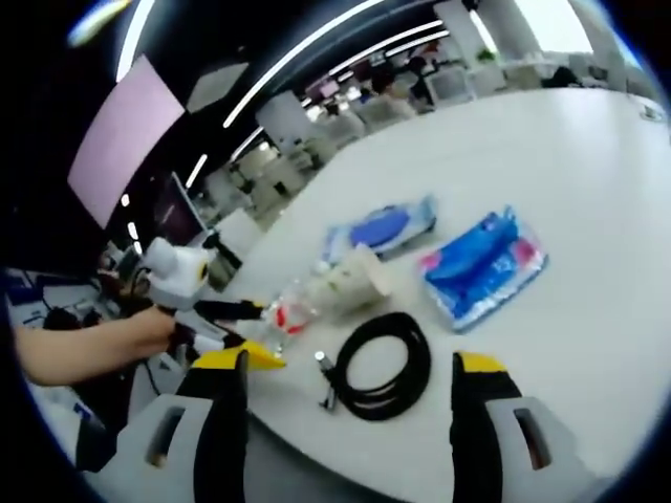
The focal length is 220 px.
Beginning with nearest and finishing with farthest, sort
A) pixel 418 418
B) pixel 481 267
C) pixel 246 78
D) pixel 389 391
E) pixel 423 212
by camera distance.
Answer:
pixel 418 418 → pixel 389 391 → pixel 481 267 → pixel 423 212 → pixel 246 78

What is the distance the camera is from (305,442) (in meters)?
0.168

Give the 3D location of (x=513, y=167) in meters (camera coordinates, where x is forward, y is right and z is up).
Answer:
(0.285, 0.292, 0.155)

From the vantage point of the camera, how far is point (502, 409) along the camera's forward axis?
0.050 meters

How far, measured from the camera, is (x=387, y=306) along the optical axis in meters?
0.252

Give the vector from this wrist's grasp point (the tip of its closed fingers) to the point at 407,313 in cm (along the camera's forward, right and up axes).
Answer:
(8.7, 5.1, -0.4)

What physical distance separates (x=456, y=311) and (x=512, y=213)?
0.389 feet

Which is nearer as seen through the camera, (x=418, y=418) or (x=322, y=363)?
(x=418, y=418)

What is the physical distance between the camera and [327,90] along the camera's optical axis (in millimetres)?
2783

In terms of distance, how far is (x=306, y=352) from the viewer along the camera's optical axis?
0.266m

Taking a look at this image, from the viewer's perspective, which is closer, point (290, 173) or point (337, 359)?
point (337, 359)

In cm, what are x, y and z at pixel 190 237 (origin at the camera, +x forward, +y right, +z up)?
(65.4, -56.0, 6.6)

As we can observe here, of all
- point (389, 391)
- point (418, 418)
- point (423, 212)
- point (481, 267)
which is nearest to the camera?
point (418, 418)

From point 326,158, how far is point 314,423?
13.045 feet

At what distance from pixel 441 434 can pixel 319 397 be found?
0.136 metres

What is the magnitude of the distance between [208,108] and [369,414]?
4987 millimetres

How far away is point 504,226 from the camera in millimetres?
183

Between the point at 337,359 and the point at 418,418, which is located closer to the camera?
the point at 418,418

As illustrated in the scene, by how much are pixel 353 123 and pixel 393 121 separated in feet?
2.884

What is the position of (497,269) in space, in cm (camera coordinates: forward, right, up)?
(18.7, 15.3, -1.4)

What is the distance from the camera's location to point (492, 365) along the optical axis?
80mm

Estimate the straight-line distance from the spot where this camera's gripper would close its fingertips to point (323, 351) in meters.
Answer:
0.145

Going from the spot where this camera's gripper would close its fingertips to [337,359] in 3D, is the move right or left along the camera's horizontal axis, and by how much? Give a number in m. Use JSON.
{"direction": "left", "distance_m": 0.021}

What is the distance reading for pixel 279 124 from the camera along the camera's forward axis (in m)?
4.571

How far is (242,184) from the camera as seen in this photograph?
15.821 ft

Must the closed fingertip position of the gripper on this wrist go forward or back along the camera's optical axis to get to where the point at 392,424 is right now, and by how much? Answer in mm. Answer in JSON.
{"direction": "forward", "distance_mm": 21}

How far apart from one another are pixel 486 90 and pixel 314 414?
3373 mm
